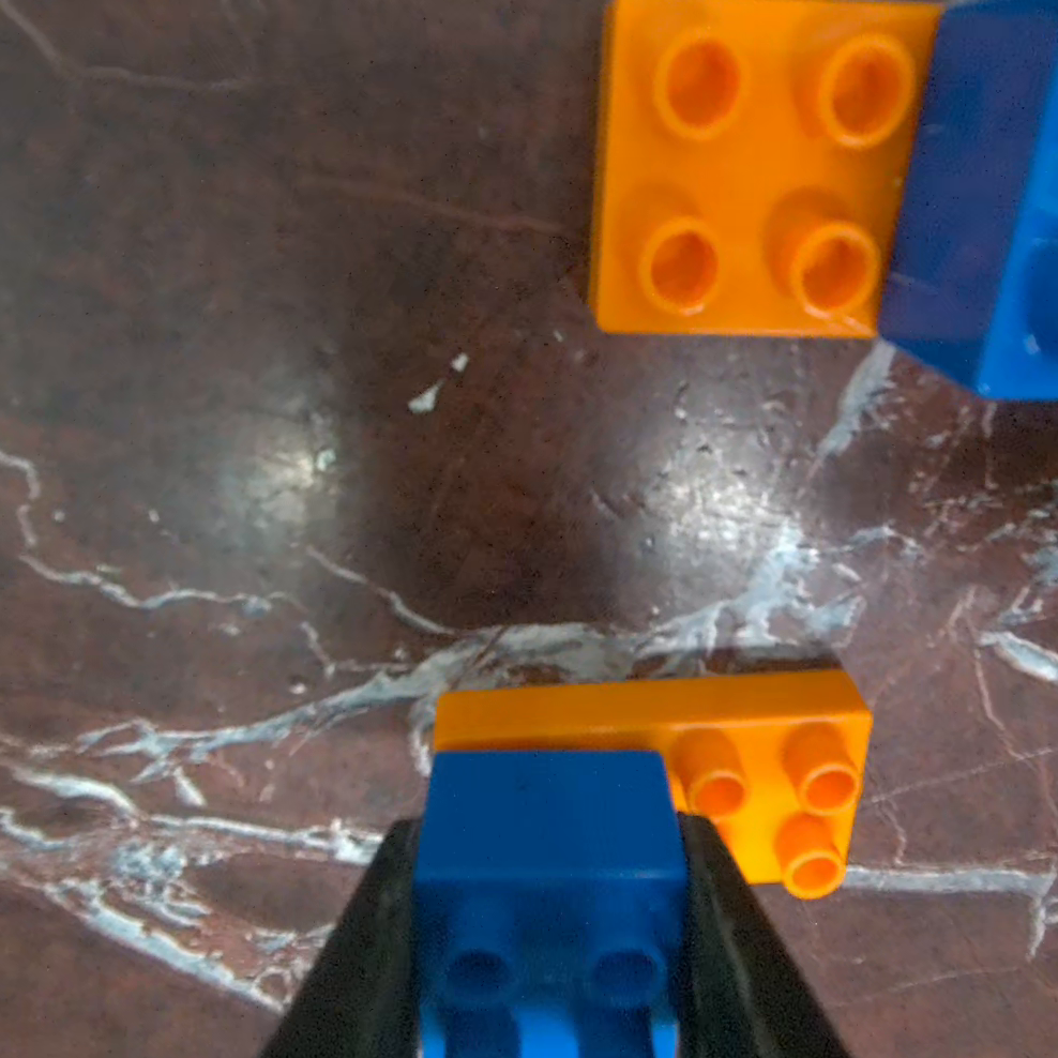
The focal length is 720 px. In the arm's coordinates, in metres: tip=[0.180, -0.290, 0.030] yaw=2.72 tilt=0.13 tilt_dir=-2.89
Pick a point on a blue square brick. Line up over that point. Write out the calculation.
Blue square brick: at (542, 799)
Spot straight below the gripper: (544, 846)
Offset right in the image ≈ -0.001 m
Offset up in the image ≈ 0.009 m
Image right, in the arm's axes = (cos(yaw), sin(yaw)) = (cos(2.72), sin(2.72)) = (-0.912, 0.409)
Image up, in the arm's axes = (-sin(yaw), cos(yaw)) = (-0.409, -0.912)
Move = offset right × image right + offset up × image up = -0.001 × (-0.912, 0.409) + 0.009 × (-0.409, -0.912) = (-0.003, -0.009) m
Goal = tip + move = (0.180, -0.290) + (-0.003, -0.009) = (0.177, -0.299) m
Length of the move = √((-0.003)² + (-0.009)²) = 0.009 m
Lined up before moving (within 0.02 m)? 0.009 < 0.02, so yes
